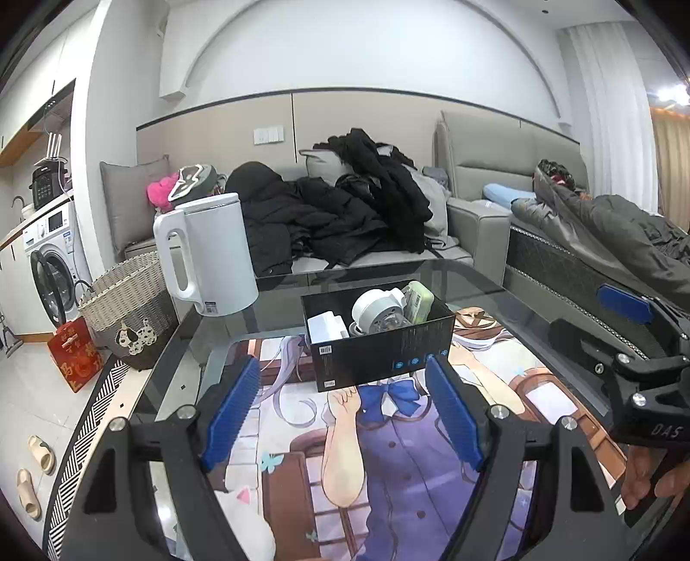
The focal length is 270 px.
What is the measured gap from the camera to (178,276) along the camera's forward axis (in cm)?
46.3

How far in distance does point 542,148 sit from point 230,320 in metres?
2.360

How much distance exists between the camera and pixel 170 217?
369 millimetres

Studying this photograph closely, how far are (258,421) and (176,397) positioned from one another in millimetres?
130

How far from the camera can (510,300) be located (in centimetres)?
45.7

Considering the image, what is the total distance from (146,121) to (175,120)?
24.9cm

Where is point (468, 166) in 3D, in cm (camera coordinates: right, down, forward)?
(76.1, -72.9, 136.2)

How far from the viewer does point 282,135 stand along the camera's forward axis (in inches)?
50.47

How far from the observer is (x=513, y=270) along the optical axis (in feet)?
3.428

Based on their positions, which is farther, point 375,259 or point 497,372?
point 375,259

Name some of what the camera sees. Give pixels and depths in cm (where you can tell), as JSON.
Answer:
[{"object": "white block", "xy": [328, 326], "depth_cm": 34.3}, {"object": "white kettle", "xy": [211, 255], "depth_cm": 43.1}, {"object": "green case", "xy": [418, 298], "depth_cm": 33.7}, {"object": "glass table", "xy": [496, 285]}, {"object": "black box", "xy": [380, 350], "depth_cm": 28.4}, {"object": "round white plug", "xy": [380, 309], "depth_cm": 32.0}]

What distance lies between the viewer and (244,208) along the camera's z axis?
1.029m

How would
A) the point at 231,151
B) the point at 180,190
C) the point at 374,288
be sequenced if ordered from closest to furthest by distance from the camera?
the point at 374,288
the point at 180,190
the point at 231,151

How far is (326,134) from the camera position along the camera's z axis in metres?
1.322

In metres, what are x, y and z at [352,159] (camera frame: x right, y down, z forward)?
(0.043, -0.554, 1.065)

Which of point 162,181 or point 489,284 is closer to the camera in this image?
point 489,284

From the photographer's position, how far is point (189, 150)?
120.4cm

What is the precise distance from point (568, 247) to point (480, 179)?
2.753 ft
